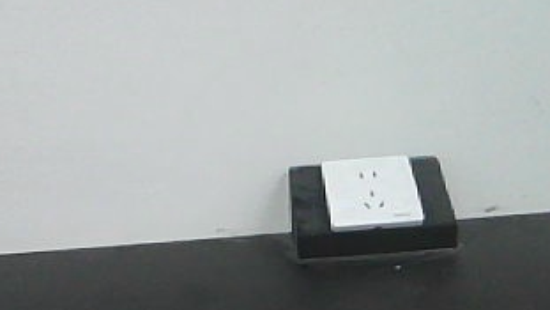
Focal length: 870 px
Does the socket at pixel (370,192) measure wider than 20 cm across?
Answer:
No.
How far is the socket at pixel (370,192) from me, looking through this camera? Reply in plain English.
Answer:
It's roughly 83.1 cm from the lens.
